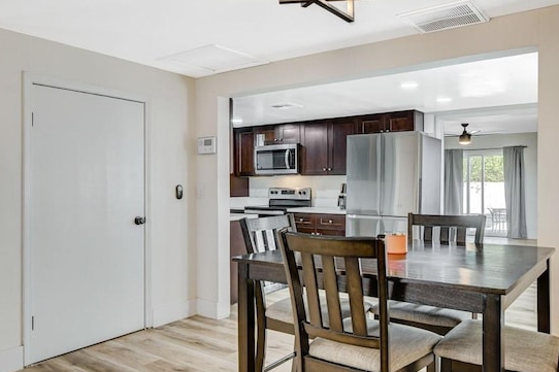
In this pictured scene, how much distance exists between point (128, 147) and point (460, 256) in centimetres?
266

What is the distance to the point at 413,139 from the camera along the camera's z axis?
5232 millimetres

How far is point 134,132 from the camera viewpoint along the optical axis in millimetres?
3790

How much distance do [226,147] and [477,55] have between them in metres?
2.24

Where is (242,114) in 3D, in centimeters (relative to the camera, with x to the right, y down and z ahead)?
(-48, -95, 619)

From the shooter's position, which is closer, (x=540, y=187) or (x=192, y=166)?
(x=540, y=187)

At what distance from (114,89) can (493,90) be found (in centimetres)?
356

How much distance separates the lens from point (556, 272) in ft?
8.38

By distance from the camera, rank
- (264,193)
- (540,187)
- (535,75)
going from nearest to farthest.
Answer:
(540,187) → (535,75) → (264,193)

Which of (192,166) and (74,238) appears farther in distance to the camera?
(192,166)

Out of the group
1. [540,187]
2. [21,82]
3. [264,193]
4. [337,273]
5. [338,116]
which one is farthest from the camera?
[264,193]

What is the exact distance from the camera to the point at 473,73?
3.94 m

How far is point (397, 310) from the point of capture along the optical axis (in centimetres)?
237

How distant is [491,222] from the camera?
9.44m

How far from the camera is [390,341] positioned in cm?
177

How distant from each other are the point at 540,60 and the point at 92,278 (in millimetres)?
3325

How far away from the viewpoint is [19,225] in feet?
10.0

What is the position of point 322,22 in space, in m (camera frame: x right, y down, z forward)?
(0.26, -0.99, 2.80)

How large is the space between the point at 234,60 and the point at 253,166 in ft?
12.2

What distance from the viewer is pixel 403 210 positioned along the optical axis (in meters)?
5.20

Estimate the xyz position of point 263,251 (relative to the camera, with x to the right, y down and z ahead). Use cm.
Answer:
(-8, 34, 241)

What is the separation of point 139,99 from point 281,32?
4.73 feet

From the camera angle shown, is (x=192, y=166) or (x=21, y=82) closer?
(x=21, y=82)
